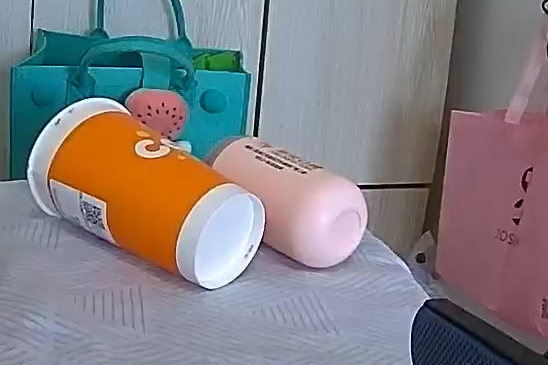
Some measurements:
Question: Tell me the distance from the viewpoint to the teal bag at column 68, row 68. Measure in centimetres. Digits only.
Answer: 87.1

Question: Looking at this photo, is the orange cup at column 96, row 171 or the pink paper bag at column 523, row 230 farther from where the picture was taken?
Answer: pink paper bag

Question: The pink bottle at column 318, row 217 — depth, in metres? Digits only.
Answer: 0.435

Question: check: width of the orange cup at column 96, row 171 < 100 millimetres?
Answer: yes

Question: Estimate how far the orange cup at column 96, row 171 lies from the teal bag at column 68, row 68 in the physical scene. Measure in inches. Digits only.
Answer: 17.8

